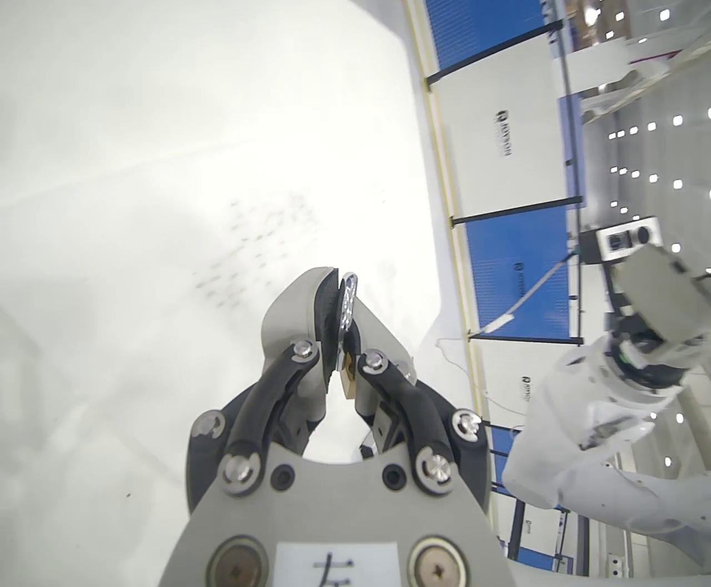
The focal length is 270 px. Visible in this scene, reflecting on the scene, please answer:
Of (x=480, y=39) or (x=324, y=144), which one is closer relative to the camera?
(x=324, y=144)

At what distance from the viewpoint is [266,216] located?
0.238m

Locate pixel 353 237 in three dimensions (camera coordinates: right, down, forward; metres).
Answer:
(0.010, -0.074, 0.349)

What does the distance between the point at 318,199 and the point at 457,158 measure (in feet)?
9.605

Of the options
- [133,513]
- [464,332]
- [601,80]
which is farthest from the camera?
[464,332]

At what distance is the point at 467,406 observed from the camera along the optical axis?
11.930 ft

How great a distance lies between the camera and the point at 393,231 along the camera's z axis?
44.8cm

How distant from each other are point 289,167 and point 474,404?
447.9cm

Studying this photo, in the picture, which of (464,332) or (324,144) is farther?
(464,332)

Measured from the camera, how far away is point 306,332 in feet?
0.310

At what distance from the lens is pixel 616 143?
211.8 centimetres

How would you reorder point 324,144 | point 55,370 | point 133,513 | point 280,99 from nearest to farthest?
point 55,370
point 133,513
point 280,99
point 324,144

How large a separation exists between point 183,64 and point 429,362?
2638 millimetres

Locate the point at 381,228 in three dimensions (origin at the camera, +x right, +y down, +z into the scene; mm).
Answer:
(56, -103, 412)

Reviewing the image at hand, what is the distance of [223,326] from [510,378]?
416.5cm

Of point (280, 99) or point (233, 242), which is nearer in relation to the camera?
point (233, 242)

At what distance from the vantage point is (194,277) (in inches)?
7.47

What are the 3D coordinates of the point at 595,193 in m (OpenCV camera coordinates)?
(2.388, -0.965, 2.380)

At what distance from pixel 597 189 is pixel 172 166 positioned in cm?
344.5

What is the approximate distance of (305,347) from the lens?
88mm

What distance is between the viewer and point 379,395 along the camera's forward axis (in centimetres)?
8.2

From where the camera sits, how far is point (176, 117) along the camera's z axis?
0.585ft

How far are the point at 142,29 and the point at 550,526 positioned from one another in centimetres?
618.0
